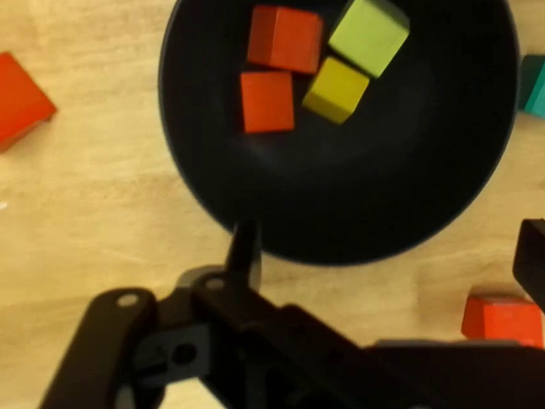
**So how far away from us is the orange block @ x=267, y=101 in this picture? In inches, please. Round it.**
10in

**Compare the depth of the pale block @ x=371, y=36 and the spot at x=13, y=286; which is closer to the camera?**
the pale block @ x=371, y=36

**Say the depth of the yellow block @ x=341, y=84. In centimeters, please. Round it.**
26cm

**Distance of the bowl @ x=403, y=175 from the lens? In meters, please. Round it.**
0.28m

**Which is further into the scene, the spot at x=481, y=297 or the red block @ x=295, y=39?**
the spot at x=481, y=297

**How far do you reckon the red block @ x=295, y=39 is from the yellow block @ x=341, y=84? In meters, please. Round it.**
0.04m

